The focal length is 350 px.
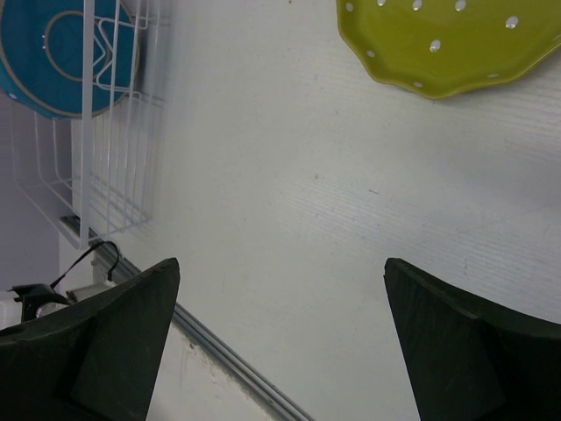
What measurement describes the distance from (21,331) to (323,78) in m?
0.304

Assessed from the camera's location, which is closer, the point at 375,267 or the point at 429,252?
the point at 429,252

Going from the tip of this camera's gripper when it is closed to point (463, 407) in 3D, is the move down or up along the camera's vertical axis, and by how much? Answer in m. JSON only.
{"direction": "down", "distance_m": 0.025}

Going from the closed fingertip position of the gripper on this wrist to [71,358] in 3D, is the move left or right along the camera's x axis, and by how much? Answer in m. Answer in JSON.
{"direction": "left", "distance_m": 0.045}

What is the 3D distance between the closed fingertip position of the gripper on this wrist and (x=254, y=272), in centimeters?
27.5

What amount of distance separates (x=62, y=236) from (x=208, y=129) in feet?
1.987

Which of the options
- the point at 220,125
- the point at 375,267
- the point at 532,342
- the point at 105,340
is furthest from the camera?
the point at 220,125

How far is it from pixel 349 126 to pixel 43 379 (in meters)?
0.289

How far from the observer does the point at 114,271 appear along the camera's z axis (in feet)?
2.162

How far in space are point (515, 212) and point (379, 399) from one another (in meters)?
0.210

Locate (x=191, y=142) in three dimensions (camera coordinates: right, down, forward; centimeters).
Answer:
(-12.6, -9.5, 46.4)

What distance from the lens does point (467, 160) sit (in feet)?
0.829

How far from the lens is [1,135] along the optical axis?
2.220 feet

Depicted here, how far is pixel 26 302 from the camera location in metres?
0.535

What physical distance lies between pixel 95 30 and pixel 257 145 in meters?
0.251

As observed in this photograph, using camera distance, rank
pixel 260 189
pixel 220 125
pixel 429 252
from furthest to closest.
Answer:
1. pixel 220 125
2. pixel 260 189
3. pixel 429 252

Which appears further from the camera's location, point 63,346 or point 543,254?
point 543,254

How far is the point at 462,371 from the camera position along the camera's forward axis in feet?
0.277

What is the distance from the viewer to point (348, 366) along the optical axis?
0.344 metres

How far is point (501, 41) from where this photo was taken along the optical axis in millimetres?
223

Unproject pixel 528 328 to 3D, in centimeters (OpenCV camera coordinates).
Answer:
(5.1, 2.4, 7.1)

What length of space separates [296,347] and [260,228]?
0.141 m

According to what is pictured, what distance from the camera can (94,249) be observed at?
0.710 metres

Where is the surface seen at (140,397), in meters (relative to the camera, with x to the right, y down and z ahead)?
(-0.046, 0.059, 0.109)

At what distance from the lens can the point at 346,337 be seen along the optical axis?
0.342 meters

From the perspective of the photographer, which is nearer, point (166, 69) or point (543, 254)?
point (543, 254)

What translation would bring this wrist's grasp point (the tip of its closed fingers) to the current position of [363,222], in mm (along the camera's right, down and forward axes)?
(74, -15, 166)
